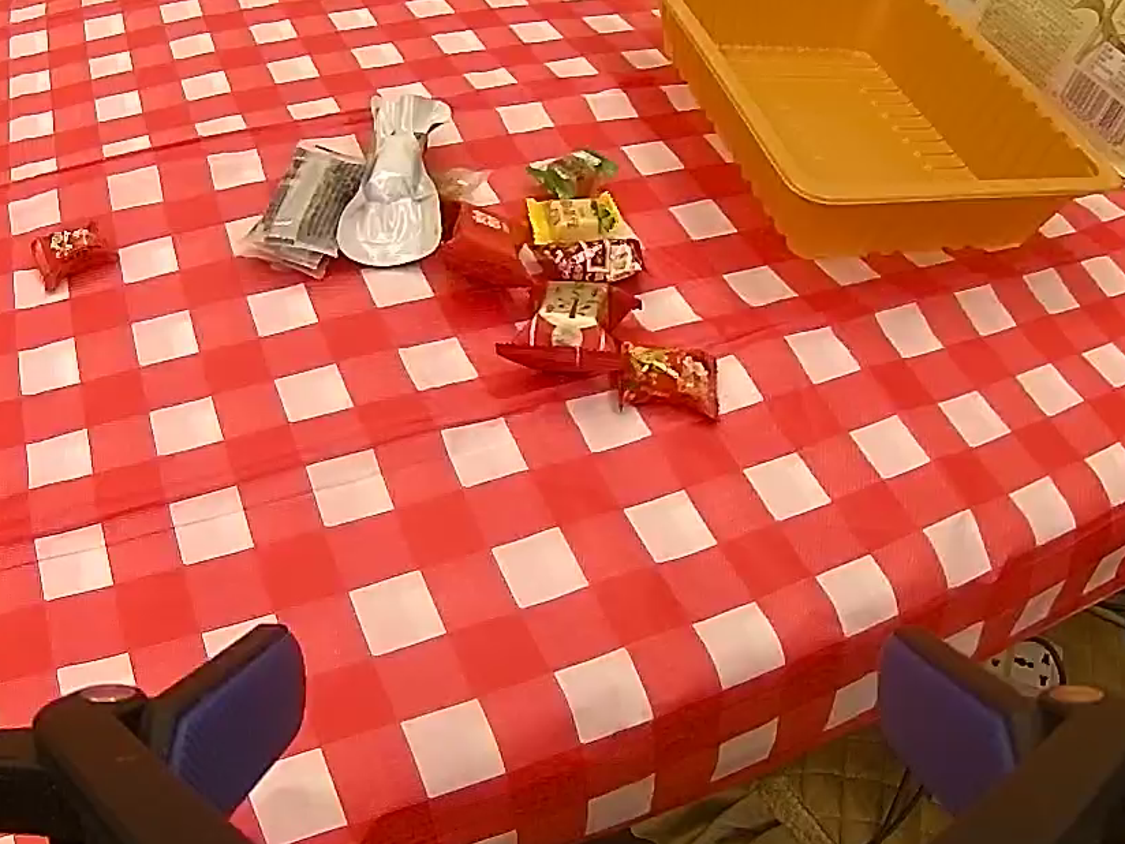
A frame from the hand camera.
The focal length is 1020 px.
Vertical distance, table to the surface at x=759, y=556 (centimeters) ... 0.0
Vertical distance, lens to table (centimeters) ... 31.6
